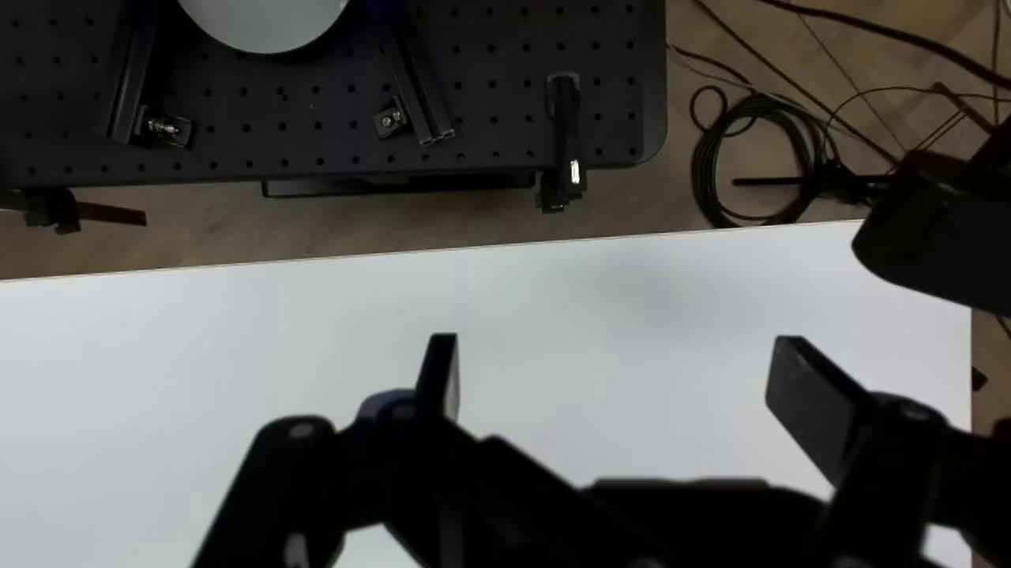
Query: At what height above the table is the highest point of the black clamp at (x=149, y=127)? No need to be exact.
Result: 114 mm
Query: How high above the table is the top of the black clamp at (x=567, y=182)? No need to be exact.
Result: 125 mm
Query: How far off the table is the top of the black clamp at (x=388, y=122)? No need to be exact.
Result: 109 mm
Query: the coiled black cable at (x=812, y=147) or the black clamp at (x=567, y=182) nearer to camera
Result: the black clamp
